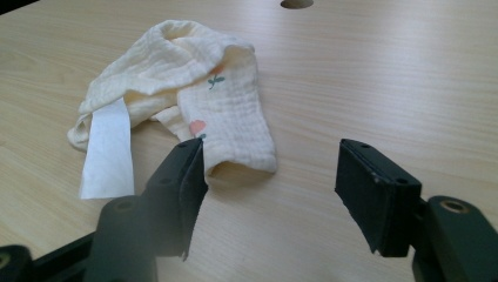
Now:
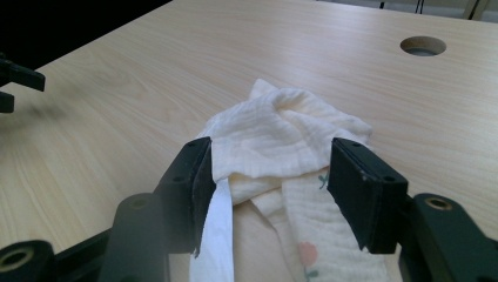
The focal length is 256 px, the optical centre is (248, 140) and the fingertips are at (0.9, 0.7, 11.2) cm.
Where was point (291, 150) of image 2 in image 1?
[184, 69]
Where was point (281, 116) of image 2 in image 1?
[171, 42]
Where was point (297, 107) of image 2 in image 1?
[186, 36]
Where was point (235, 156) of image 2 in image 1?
[131, 84]
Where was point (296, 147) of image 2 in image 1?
[188, 65]
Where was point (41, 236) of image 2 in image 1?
out of view
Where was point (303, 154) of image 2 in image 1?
[194, 66]
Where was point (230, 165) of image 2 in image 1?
[125, 87]
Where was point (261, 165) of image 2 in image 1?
[156, 83]
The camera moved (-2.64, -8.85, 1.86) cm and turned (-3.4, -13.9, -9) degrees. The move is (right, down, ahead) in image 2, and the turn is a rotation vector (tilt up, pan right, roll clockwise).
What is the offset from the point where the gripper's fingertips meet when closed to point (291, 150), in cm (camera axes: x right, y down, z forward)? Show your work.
In image 1: (184, 69)
Lens distortion: small
With the camera's turn undone = (184, 69) rotated by (3.4, 13.9, 9) degrees = (259, 50)
Shift in y = 50 - 150 = -100 px
Pixels from centre = 50 - 140 = -90 px
Depth = (focal length · move down - pixels from centre · move ahead) / shift = (256 · (-8.85) - (-90) · 1.86) / (-100) = (-2265.6 - (-167.4)) / (-100) = -2098.2 / (-100) = 21.0 cm
Right of the camera = (x - centre x) · depth / focal length = (291 - 248) · 21.0 / 256 = 3.5 cm
Down from the camera = (y - centre y) · depth / focal length = (150 - 140) · 21.0 / 256 = 0.8 cm
Offset = (right, down, depth) - fingertips = (3.5, 0.8, 21.0) - (0.9, 0.7, 11.2) = (2.6, 0.1, 9.8) cm
Would closing now pinch that exact spot? no
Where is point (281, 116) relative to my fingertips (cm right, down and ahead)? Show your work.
In image 1: (171, 42)
Lens distortion: small
With the camera's turn undone = (171, 42) rotated by (3.4, 13.9, 9) degrees = (251, 22)
Shift in y = 22 - 116 = -94 px
Pixels from centre = 22 - 140 = -118 px
Depth = (focal length · move down - pixels from centre · move ahead) / shift = (256 · (-8.85) - (-118) · 1.86) / (-94) = (-2265.6 - (-219.48)) / (-94) = -2046.12 / (-94) = 21.8 cm
Right of the camera = (x - centre x) · depth / focal length = (281 - 248) · 21.8 / 256 = 2.8 cm
Down from the camera = (y - centre y) · depth / focal length = (116 - 140) · 21.8 / 256 = -2.0 cm
Offset = (right, down, depth) - fingertips = (2.8, -2.0, 21.8) - (0.9, 0.7, 11.2) = (1.9, -2.7, 10.6) cm
Would closing now pinch that exact spot? no
